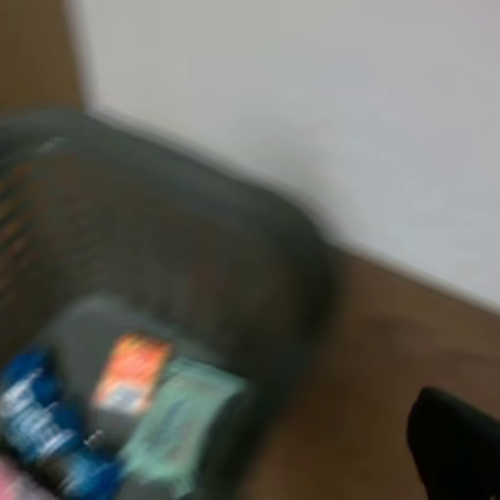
Tell me how wide the orange box at 124,390 is.
a. 28 millimetres b. 55 millimetres
Answer:
b. 55 millimetres
Can you estimate how long the orange box at 124,390 is?
a. 87 millimetres b. 143 millimetres
Answer:
a. 87 millimetres
Could you work out the distance between the pale green packet at 165,446 and the orange box at 124,390?
a. 45 millimetres b. 114 millimetres c. 181 millimetres d. 72 millimetres
Answer:
d. 72 millimetres
